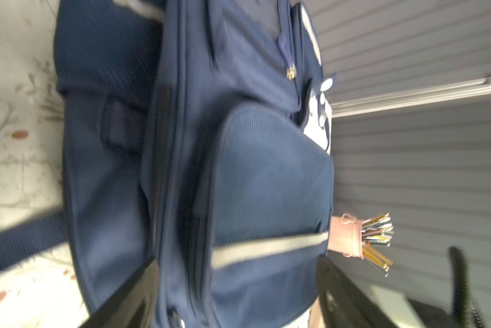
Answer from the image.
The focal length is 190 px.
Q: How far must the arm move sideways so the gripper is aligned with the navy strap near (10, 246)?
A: Looks like 14.5 centimeters to the left.
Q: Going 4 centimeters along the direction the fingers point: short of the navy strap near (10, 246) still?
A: no
